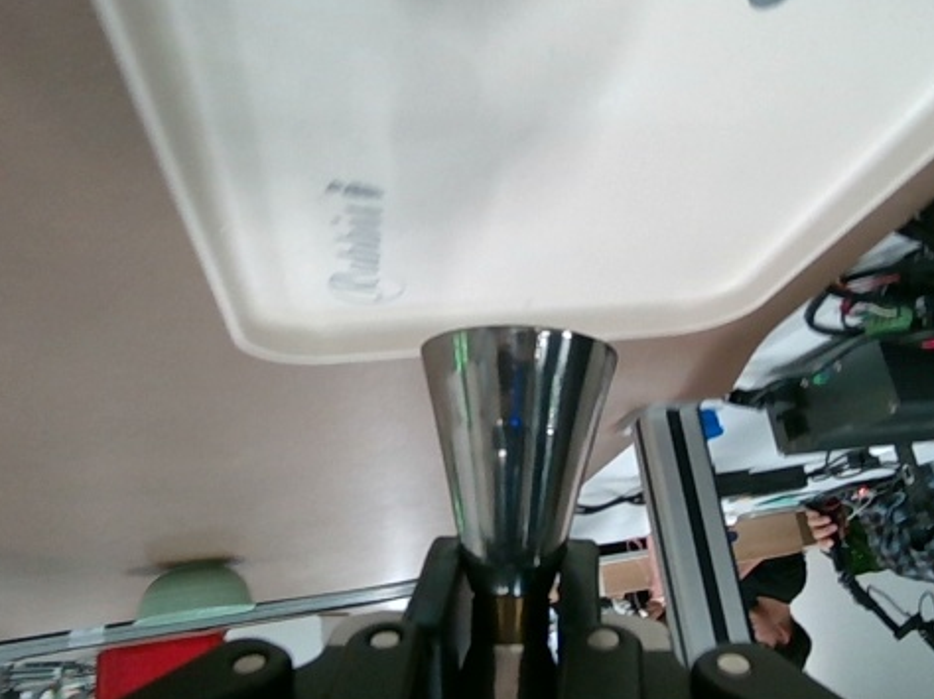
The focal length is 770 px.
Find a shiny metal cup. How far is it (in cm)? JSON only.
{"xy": [517, 392], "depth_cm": 14.8}
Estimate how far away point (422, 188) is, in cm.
23.3
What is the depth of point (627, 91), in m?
0.21
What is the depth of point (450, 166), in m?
0.23
